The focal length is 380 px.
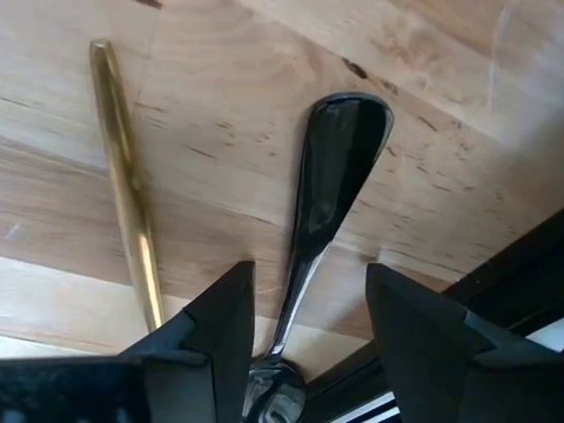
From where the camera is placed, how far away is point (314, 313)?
130 mm

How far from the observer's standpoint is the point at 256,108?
0.074 meters

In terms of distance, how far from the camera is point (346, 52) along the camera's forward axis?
0.066 metres

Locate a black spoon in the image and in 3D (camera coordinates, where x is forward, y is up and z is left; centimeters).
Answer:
[330, 201], at (9.0, 0.2, -1.2)

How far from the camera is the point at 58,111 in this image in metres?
0.073

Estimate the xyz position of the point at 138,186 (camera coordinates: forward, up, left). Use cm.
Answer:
(8.7, 0.6, 3.3)

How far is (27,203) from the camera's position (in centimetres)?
9.0

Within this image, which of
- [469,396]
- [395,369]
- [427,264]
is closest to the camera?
[469,396]

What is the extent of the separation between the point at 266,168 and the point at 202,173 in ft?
0.047

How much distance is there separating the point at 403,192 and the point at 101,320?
108 mm

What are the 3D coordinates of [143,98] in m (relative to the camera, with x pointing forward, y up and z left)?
(0.072, 0.021, 0.026)

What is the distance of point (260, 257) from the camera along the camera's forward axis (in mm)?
107

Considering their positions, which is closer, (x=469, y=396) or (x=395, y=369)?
(x=469, y=396)

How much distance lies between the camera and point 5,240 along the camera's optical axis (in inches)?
3.91

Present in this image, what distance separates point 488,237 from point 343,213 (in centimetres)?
4.2

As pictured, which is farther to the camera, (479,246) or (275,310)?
(275,310)

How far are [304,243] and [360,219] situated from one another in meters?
0.016

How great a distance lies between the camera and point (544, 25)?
6.3 centimetres
